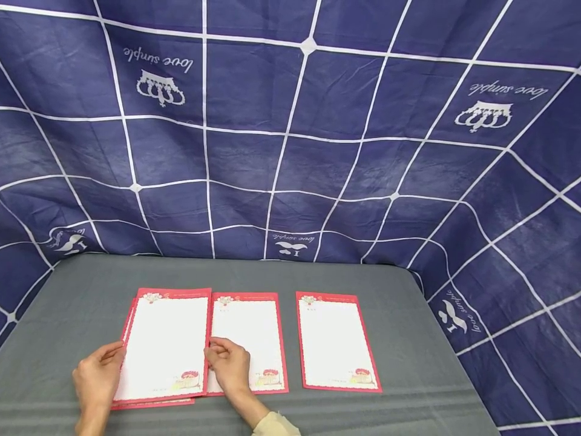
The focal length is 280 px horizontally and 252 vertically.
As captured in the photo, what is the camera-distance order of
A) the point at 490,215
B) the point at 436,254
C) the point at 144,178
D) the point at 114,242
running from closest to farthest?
the point at 144,178 < the point at 490,215 < the point at 114,242 < the point at 436,254

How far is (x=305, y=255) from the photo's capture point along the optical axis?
0.830 m

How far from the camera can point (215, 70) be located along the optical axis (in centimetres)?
43.2

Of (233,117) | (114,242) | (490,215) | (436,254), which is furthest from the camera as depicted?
(436,254)

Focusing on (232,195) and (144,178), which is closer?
(144,178)

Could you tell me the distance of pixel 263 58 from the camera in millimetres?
424

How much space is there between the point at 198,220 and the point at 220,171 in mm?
167

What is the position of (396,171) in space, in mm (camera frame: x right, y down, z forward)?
(239, -116, 650)

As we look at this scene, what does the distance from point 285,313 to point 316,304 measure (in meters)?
0.088

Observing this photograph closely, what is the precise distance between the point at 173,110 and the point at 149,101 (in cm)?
4.7

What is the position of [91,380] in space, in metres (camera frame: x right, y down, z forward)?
(-0.325, 0.296, 0.431)

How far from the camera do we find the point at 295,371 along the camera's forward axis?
1.959 ft

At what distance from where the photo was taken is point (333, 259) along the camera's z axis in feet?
2.836

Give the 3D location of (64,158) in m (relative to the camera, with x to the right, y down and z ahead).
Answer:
(-0.432, -0.127, 0.501)

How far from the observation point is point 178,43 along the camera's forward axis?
0.395 meters

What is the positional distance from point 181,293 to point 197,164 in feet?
1.140

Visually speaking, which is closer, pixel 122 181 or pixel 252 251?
pixel 122 181

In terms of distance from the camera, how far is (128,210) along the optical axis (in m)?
0.610

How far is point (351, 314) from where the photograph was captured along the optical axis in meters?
0.734

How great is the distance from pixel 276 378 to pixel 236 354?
0.125m

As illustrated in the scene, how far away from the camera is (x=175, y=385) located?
19.99 inches

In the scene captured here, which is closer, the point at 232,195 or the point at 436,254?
the point at 232,195

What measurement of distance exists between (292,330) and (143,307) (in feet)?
1.153
